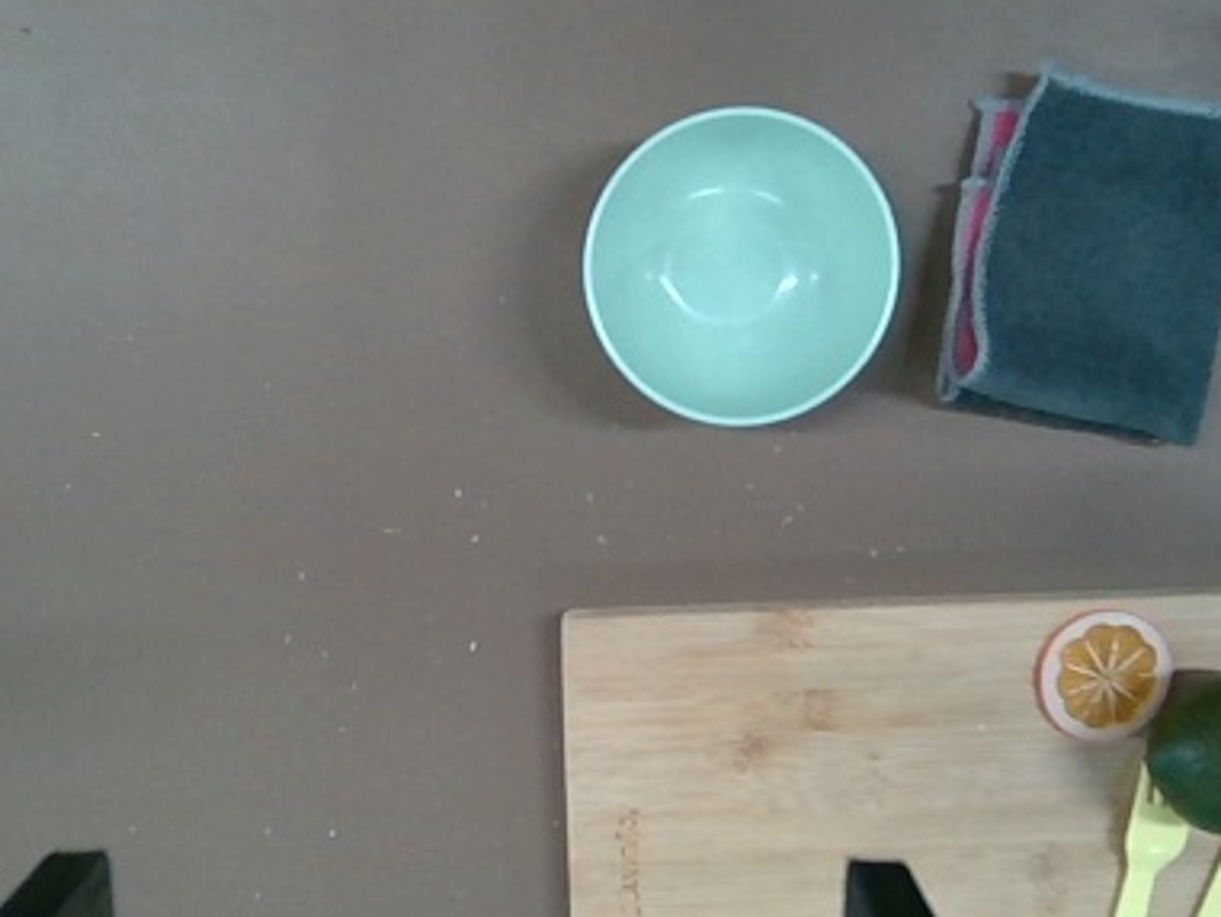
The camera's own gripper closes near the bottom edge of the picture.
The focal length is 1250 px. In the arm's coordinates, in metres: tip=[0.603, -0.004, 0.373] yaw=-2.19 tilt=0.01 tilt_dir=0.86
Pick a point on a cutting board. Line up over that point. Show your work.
Cutting board: at (761, 745)
Going straight down, the gripper lands at: (545, 477)
Error right in the image ≈ 0.092 m
Error up in the image ≈ -0.116 m
Image right, in the arm's axes = (cos(yaw), sin(yaw)) = (cos(-2.19), sin(-2.19)) = (-0.580, -0.814)
Image up, in the arm's axes = (-sin(yaw), cos(yaw)) = (0.814, -0.580)
Move = error right * image right + error up * image up = 0.092 * (-0.580, -0.814) + (-0.116) * (0.814, -0.580) = (-0.148, -0.008) m
Target = tip + move = (0.603, -0.004) + (-0.148, -0.008) = (0.455, -0.012) m
Length of the move = sqrt((-0.148)^2 + (-0.008)^2) = 0.148 m
Already lined up (within 0.02 m)? 0.148 >= 0.02, so no
